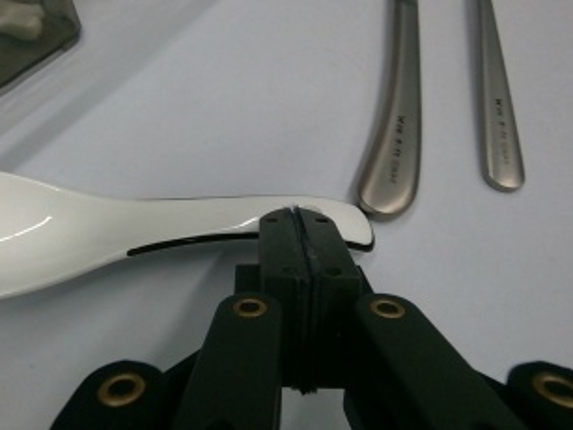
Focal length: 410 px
the spot at (448,100) z-depth: 158 mm
deeper object, the spot at (379,313) vs the white ceramic spoon at (2,225): the white ceramic spoon at (2,225)
the spot at (211,139) farther than the spot at (90,217) by: 29 mm
the spot at (193,109) depth (from camera): 145 mm
which nearer the spot at (381,329) vs the spot at (394,28): the spot at (381,329)
3D dist the spot at (448,100) to the white ceramic spoon at (2,225): 156 mm
real distance the spot at (394,28) to the spot at (193,109): 91 mm
the spot at (379,313) distance from the spot at (211,139): 92 mm
